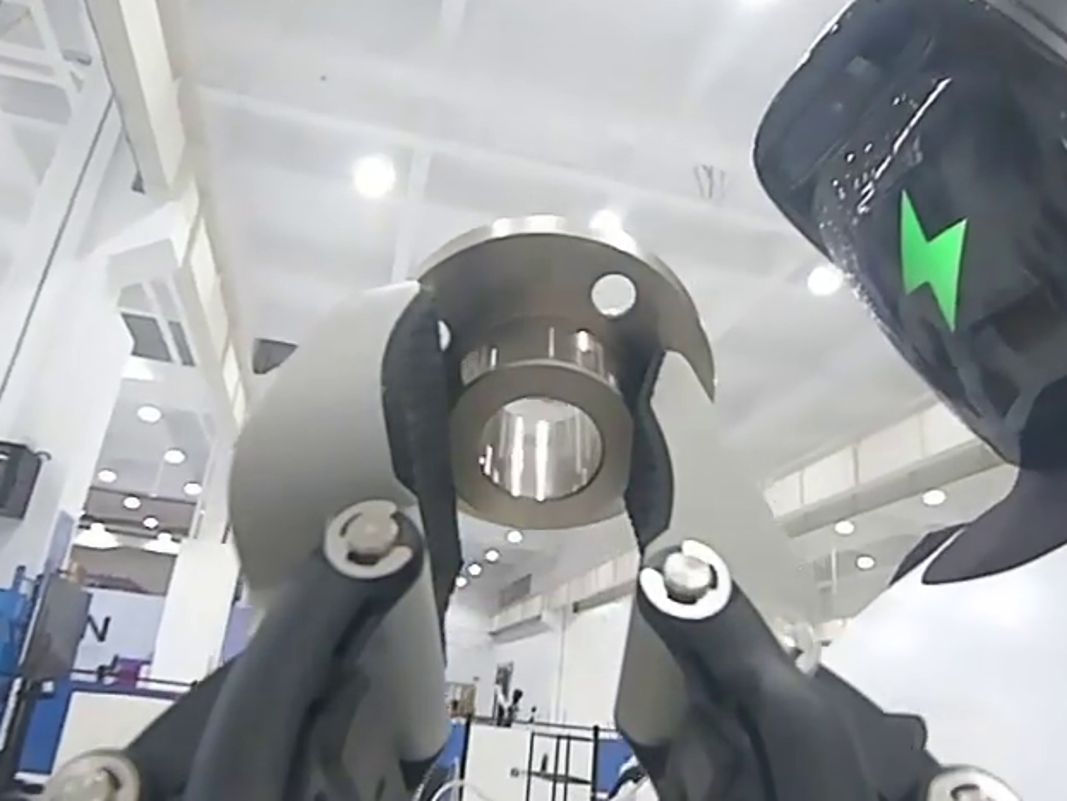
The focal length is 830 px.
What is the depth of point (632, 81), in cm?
547.7
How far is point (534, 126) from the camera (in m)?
5.854
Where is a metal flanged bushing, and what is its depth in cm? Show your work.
Location: (558, 318)
Endpoints: (548, 216), (600, 520)
Span in pixels = √((600 − 548)² + (520 − 216)²) = 308 px
Actual span ≈ 5.1 cm
Distance from the camera = focal length × actual span ÷ span in pixels = 830 × 5.1 ÷ 308 = 13.7 cm
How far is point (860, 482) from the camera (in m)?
8.102
